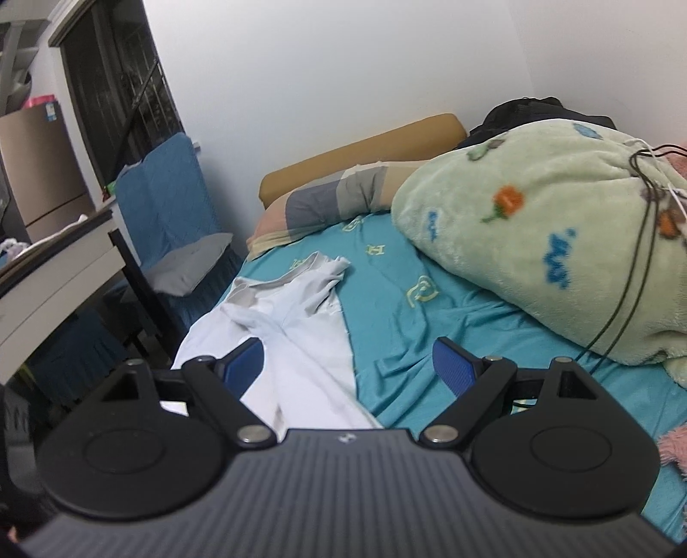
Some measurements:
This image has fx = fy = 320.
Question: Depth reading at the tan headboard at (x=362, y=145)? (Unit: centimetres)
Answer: 115.3 centimetres.

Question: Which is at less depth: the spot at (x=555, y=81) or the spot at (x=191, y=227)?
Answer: The spot at (x=555, y=81).

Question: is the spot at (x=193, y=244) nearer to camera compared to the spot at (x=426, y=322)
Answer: No.

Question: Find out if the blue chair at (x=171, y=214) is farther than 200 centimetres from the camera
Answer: No.

